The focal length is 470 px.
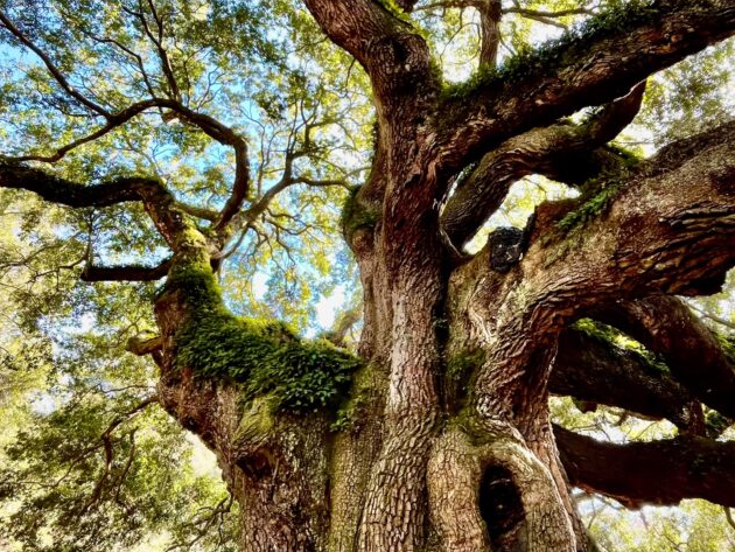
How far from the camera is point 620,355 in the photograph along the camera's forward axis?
5218mm

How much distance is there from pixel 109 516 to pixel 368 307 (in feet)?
21.3

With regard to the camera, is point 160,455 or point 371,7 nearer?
point 371,7

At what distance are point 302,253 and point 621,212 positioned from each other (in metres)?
8.22

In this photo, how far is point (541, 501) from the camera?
2.86 metres

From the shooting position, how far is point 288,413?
3.88 metres

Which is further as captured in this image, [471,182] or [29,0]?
[29,0]

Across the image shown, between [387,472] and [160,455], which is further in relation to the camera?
[160,455]

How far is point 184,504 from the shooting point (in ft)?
32.6

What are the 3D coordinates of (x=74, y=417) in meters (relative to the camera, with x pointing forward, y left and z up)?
(7.95, 4.52, -2.14)

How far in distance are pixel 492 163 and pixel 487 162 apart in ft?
0.39

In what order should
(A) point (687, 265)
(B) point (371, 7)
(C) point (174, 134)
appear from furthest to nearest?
(C) point (174, 134) → (B) point (371, 7) → (A) point (687, 265)

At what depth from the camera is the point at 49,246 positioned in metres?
8.10

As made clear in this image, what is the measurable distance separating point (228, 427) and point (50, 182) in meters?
4.02

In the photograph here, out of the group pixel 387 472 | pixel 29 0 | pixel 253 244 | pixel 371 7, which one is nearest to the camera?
pixel 387 472

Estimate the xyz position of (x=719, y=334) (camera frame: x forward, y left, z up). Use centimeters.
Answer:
(562, -438, -70)

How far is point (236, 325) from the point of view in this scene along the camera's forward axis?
15.6 feet

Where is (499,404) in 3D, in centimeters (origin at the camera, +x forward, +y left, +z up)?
(338, -96, -89)

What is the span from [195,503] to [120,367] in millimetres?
4001

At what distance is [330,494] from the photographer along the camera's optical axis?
3590 mm

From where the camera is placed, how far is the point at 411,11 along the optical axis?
571 centimetres

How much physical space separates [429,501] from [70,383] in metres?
7.47

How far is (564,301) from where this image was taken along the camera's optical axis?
3.16 m
